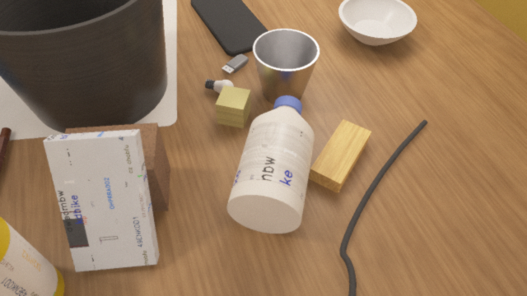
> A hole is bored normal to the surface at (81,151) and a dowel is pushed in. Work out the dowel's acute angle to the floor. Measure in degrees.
32°
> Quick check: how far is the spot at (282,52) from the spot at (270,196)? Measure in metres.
0.219 m
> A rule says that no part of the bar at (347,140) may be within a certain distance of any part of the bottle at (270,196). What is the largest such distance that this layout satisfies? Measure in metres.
0.004 m
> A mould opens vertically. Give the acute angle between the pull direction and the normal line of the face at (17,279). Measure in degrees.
90°
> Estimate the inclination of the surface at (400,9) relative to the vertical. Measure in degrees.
31°
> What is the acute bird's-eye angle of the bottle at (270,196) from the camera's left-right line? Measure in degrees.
79°
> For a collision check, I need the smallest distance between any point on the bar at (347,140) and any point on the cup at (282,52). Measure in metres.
0.058 m
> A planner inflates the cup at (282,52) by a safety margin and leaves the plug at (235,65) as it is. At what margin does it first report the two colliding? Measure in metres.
0.040 m
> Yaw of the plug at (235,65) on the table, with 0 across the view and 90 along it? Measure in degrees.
51°
